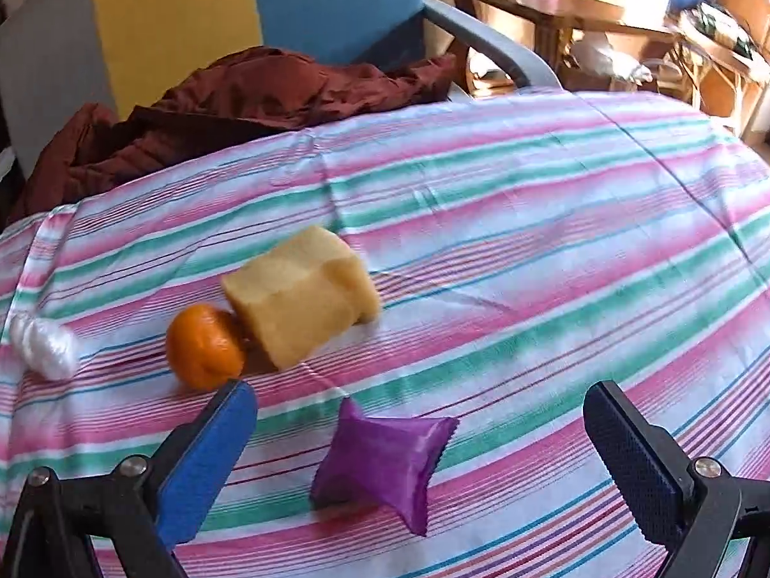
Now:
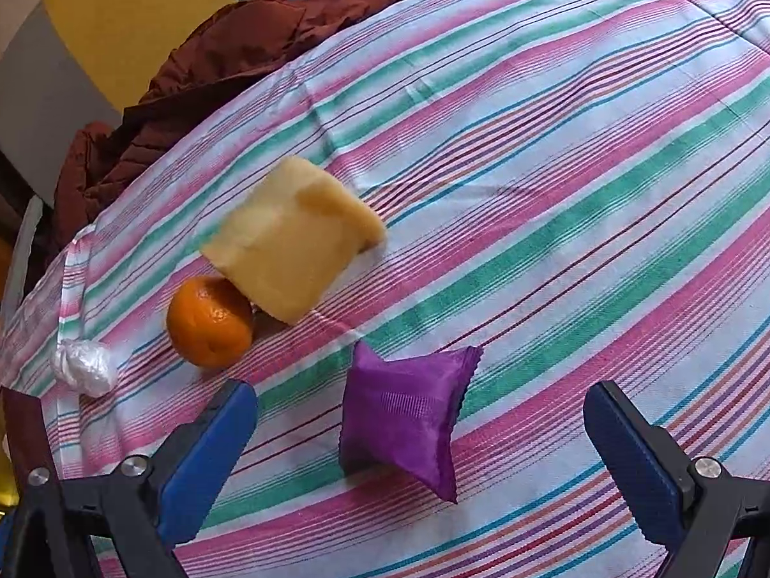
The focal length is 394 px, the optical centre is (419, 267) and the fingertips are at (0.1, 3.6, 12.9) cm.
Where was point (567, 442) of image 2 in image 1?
[510, 503]
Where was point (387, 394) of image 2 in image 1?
[376, 441]
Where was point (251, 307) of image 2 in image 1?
[246, 345]
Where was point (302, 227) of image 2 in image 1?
[319, 289]
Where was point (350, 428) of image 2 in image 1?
[336, 464]
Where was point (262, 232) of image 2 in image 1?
[292, 284]
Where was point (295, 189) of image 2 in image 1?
[325, 256]
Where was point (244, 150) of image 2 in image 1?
[255, 198]
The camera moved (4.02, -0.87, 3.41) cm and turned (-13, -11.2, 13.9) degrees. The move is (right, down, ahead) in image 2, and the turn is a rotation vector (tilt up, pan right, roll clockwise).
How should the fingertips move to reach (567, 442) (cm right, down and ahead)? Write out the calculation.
In image 1: (510, 503)
Lens distortion: too large to triangulate
Depth ≈ 13.5 cm
Right of the camera ≈ 5.8 cm
Down from the camera ≈ 6.8 cm
From the fingertips = (right, down, depth) - fingertips = (5.8, 6.8, 13.5) - (0.1, 3.6, 12.9) = (5.7, 3.2, 0.6) cm
Between the fingers? no
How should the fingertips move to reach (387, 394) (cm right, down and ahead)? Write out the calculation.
In image 1: (376, 441)
Lens distortion: small
Without the rotation = (376, 441) rotated by (13, 11.2, -13.9) degrees = (483, 339)
Parallax in x = 483 - 387 = 96 px
Pixels from centre = 483 - 419 = 64 px
Depth = (focal length · move right - pixels from centre · move ahead) / parallax = (394 · 4.02 - 64 · 3.41) / 96 = (1583.88 - 218.24) / 96 = 1365.64 / 96 = 14.2 cm
Right of the camera ≈ -1.2 cm
Down from the camera ≈ 4.8 cm
From the fingertips = (right, down, depth) - fingertips = (-1.2, 4.8, 14.2) - (0.1, 3.6, 12.9) = (-1.3, 1.2, 1.3) cm
Between the fingers? maybe
